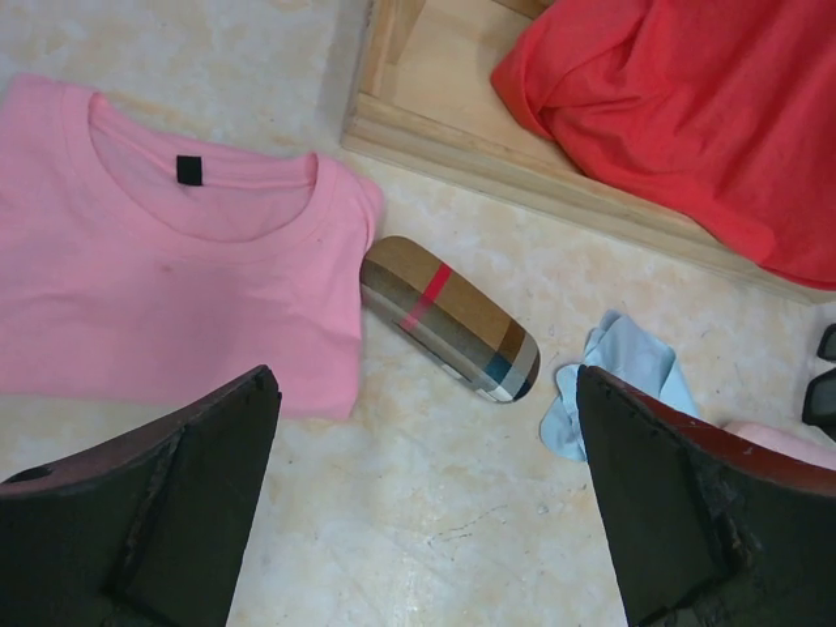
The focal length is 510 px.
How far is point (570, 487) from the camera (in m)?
0.410
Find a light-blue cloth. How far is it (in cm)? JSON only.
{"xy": [631, 353], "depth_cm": 45.4}
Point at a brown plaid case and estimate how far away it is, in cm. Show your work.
Location: (413, 290)
Edge pixels: (368, 253), (530, 385)
Apparent span = √((530 − 368)² + (385 − 253)²) = 209 px
True span ≈ 15.5 cm
Depth = focal length × true span ÷ apparent span = 510 × 15.5 ÷ 209 = 37.8 cm
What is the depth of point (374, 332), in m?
0.382
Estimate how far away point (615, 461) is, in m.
0.118
